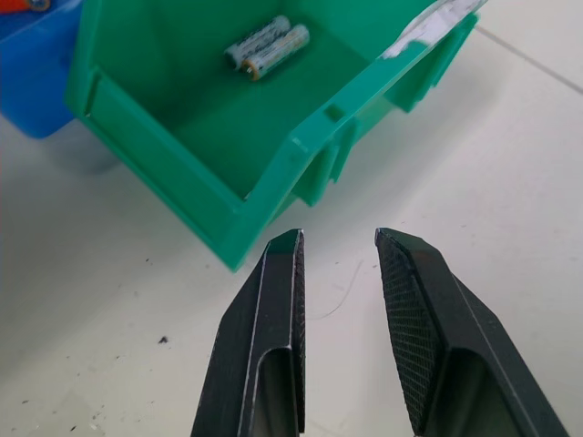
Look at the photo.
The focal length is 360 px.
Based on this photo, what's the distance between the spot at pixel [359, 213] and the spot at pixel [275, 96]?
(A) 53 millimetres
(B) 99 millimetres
B

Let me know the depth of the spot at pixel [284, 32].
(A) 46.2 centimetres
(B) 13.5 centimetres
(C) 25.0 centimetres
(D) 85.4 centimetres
C

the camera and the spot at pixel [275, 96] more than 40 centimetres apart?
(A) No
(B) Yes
A

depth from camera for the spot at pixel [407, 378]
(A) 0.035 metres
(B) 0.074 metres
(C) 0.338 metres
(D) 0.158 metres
B

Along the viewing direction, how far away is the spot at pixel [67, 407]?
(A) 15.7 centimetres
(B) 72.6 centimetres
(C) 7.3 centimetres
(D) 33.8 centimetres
A

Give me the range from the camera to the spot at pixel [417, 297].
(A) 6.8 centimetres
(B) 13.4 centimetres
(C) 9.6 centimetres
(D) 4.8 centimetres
A

